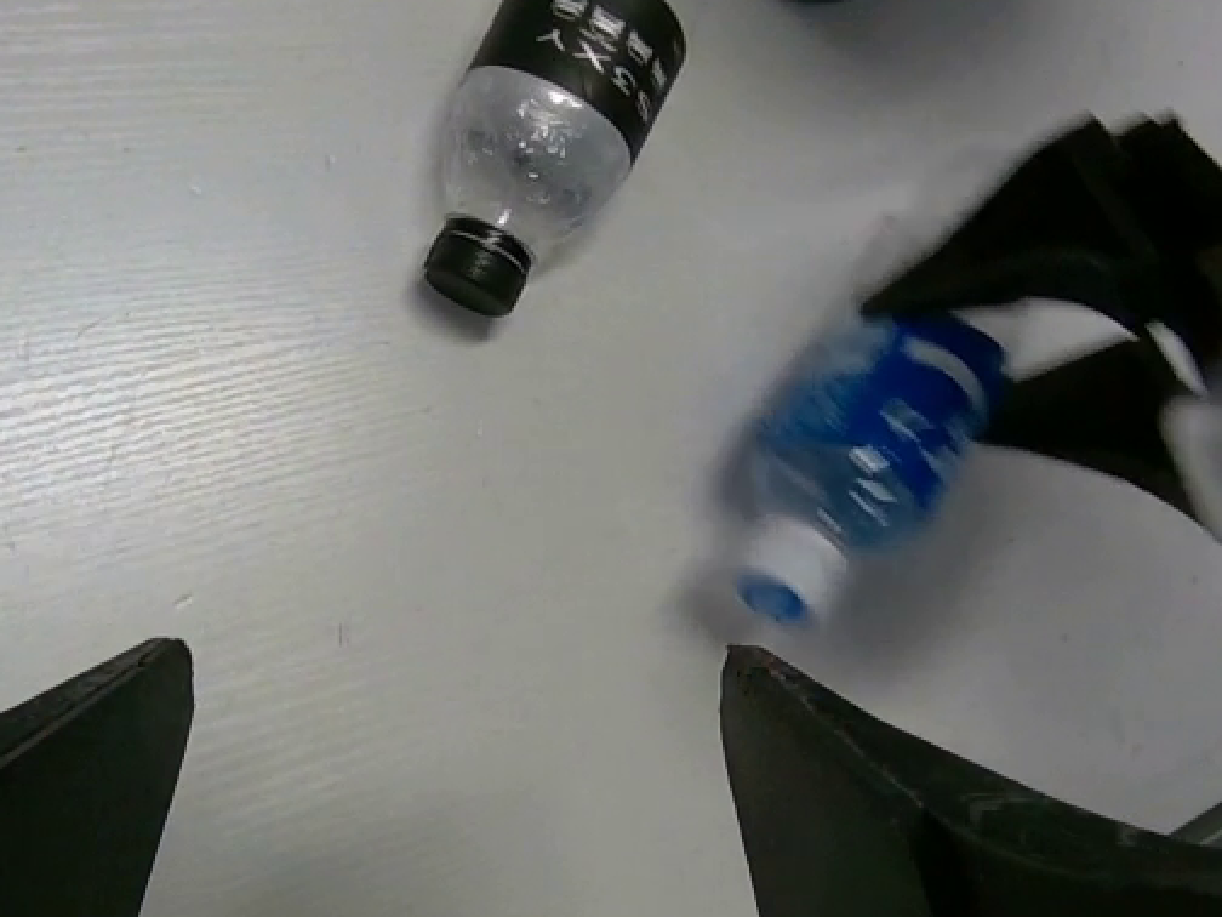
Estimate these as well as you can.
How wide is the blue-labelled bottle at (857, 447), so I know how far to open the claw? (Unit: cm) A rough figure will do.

6 centimetres

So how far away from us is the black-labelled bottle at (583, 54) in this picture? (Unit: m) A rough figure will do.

0.28 metres

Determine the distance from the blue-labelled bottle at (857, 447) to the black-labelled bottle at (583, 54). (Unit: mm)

144 millimetres

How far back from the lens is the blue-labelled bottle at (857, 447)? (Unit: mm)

294 millimetres

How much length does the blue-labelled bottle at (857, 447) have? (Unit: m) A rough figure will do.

0.11 metres

